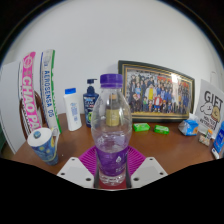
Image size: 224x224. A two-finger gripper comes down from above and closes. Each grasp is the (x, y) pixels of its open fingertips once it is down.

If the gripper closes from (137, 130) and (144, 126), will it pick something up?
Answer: No

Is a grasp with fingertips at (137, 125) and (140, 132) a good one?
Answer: Yes

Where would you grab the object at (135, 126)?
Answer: [[133, 125], [138, 133]]

